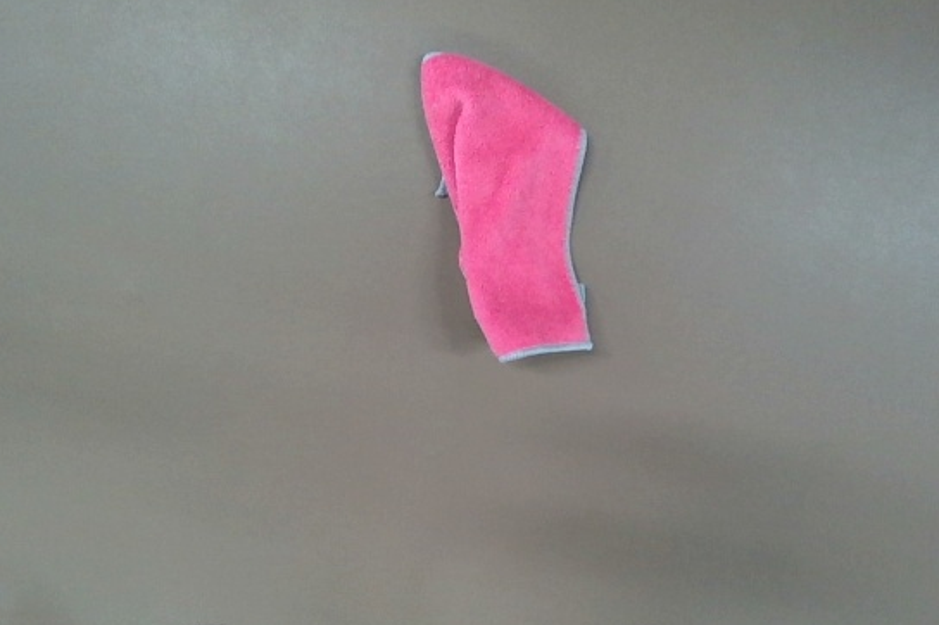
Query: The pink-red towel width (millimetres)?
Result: 95
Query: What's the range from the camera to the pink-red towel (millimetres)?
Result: 489
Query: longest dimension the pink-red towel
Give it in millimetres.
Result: 210
